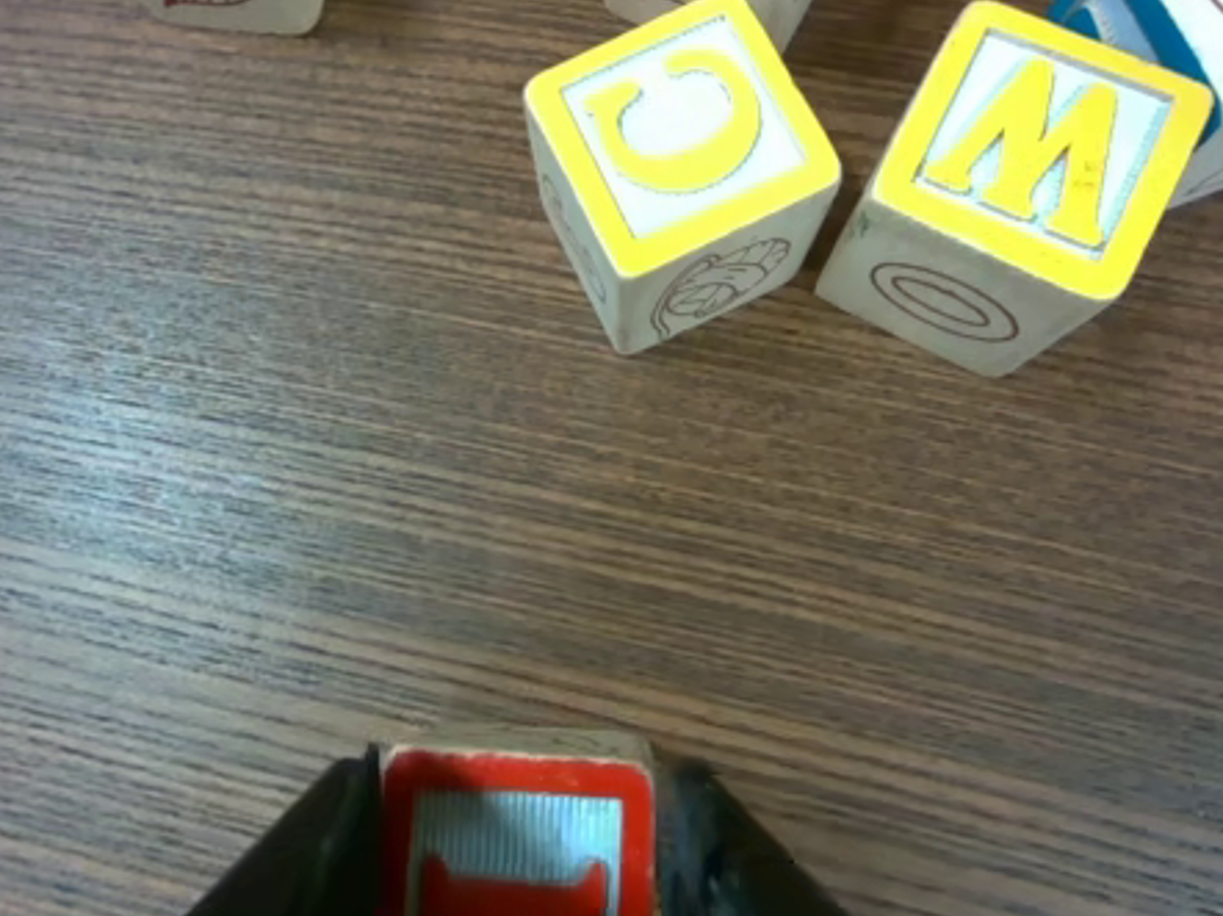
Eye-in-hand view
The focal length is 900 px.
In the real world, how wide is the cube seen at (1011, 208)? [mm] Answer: Around 30 millimetres, I'd say.
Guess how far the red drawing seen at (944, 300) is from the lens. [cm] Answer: The red drawing seen at (944, 300) sits about 11.4 centimetres away.
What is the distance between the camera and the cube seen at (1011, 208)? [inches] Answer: 4.0 inches or so.
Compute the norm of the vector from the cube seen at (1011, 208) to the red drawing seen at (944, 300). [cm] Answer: It comes to 1.5 centimetres.
